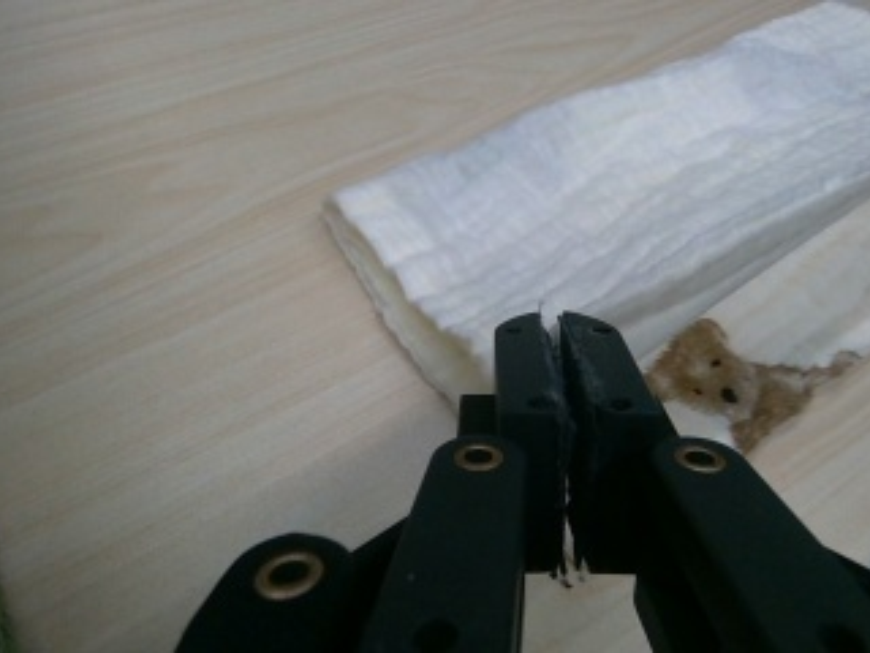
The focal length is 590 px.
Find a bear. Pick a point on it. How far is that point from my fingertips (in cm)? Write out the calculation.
Where the fingertips would meet: at (554, 360), depth ≈ 11.2 cm
Bear: at (757, 393), depth ≈ 17.4 cm
Forward = object depth - fingertip depth = 17.4 - 11.2 = 6.2 cm
Right of the fingertips ≈ 6.6 cm
Down from the fingertips ≈ 1.4 cm
Straight-line distance = sqrt(forward^2 + right^2 + down^2) = sqrt(6.2^2 + 6.6^2 + 1.4^2) = 9.2 cm
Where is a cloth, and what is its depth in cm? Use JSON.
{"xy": [618, 208], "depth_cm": 20.6}
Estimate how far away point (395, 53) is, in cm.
25.8
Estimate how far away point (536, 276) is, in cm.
18.7
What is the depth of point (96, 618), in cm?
12.9
